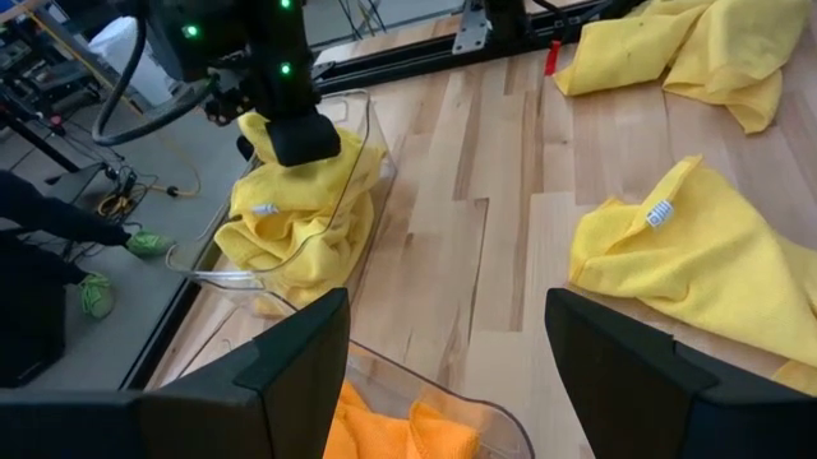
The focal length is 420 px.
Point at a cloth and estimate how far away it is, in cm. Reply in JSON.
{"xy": [721, 40], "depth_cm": 39.8}
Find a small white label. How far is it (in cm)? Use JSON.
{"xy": [659, 214], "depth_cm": 32.5}
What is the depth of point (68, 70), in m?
3.564
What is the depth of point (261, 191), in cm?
40.3
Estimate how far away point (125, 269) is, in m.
2.188
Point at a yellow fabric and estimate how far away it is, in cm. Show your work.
Location: (301, 241)
Edges: (232, 199), (371, 227)
Apparent size = sqrt((371 - 232)**2 + (227 - 199)**2) = 142 px
Physical size ~ 14.8 cm
Depth = focal length * physical size / apparent size = 420 * 14.8 / 142 = 43.8 cm
